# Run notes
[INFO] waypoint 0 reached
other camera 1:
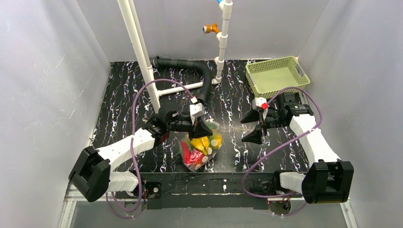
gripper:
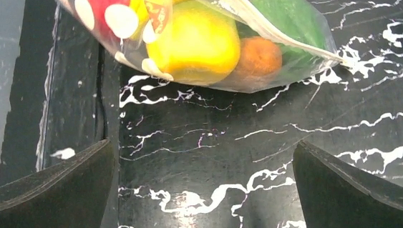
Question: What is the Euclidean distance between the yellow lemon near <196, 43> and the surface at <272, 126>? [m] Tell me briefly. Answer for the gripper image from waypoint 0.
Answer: Around 0.146 metres.

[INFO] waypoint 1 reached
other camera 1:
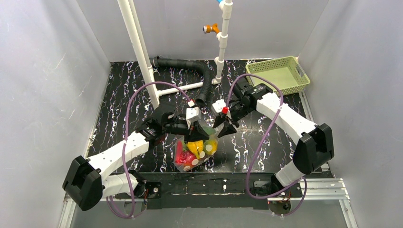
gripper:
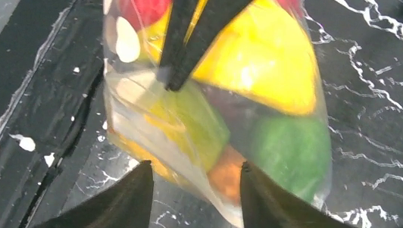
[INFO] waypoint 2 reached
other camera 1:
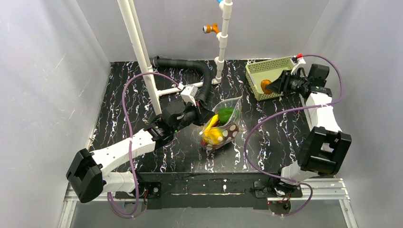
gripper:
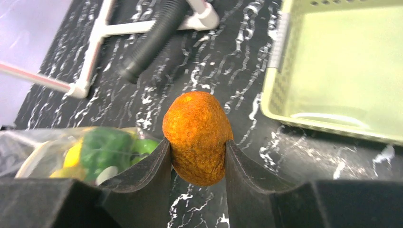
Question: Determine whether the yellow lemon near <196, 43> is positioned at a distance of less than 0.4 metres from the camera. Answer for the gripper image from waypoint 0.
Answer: Yes.

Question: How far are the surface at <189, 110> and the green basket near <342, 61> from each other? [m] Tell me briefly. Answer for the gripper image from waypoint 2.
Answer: Just about 0.281 metres.

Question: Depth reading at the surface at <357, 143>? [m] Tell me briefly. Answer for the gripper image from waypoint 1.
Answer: Estimated at 0.323 metres.

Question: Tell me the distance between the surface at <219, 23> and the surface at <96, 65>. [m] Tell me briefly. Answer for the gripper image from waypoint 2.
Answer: Roughly 0.382 metres in a straight line.

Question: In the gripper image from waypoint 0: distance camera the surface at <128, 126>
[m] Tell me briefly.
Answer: Maybe 0.357 metres.

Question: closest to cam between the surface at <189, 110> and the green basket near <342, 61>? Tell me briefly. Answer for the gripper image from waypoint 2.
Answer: The surface at <189, 110>.

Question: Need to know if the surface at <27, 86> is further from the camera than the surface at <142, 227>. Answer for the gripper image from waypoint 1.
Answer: Yes.

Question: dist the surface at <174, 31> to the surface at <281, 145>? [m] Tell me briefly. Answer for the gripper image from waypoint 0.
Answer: Somewhere around 0.168 metres.

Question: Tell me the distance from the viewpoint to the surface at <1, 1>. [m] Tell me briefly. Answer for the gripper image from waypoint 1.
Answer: Estimated at 0.364 metres.

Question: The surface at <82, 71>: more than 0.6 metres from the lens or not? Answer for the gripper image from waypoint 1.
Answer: No.

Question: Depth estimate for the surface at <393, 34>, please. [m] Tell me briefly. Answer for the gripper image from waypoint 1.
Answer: About 0.347 metres.

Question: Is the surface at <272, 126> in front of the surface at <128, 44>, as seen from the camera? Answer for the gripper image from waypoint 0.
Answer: No.

